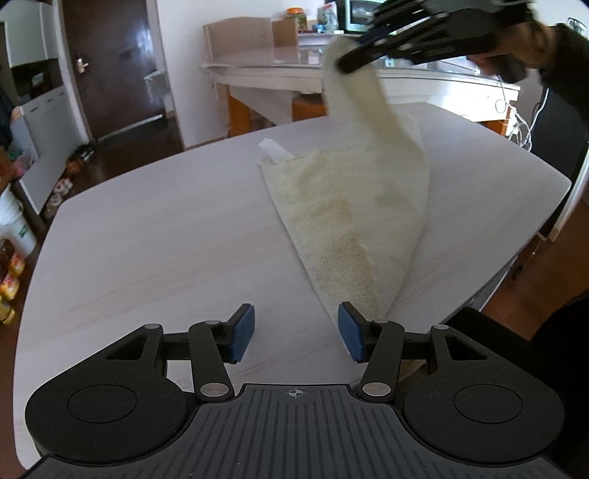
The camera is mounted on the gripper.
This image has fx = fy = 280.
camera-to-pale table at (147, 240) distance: 24.3cm
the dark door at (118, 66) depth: 218.2cm
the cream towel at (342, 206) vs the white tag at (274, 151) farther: the white tag
